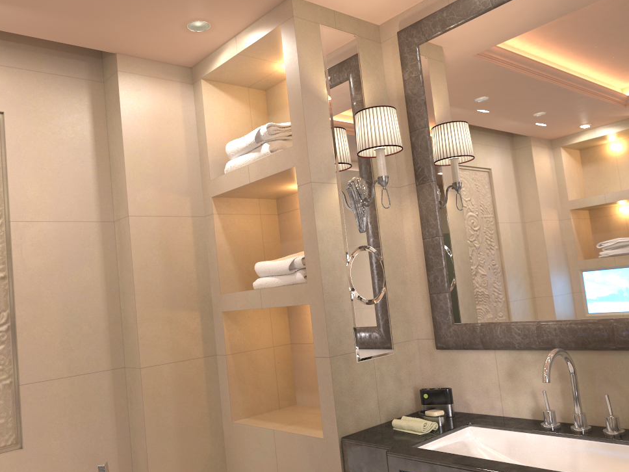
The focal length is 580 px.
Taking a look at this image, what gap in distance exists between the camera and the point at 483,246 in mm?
2133

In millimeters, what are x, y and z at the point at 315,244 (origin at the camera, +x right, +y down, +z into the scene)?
(3, 32, 2109)

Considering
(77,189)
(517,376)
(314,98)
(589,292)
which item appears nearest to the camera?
(589,292)

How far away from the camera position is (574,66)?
1880 millimetres

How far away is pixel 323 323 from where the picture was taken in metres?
2.08

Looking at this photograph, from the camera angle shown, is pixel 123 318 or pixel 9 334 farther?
pixel 123 318

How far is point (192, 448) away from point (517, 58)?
202cm

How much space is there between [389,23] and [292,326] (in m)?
1.46

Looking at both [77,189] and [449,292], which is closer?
[449,292]

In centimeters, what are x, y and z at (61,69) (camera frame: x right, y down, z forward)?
(-110, -72, 249)

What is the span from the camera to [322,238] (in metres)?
2.12

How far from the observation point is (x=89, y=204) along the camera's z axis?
2484 millimetres

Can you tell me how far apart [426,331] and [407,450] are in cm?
65

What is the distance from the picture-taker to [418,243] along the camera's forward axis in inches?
93.7

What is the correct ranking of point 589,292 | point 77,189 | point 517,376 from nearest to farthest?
point 589,292
point 517,376
point 77,189

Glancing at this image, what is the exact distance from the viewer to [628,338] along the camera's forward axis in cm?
175

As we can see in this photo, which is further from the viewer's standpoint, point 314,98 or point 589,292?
point 314,98

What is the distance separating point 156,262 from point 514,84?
1.60 meters

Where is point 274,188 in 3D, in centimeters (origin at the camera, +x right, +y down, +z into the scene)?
(-18, -21, 260)

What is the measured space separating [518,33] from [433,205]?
685 mm

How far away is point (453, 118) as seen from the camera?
2225 mm

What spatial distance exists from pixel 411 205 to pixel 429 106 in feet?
1.33

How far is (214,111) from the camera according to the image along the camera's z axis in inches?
107
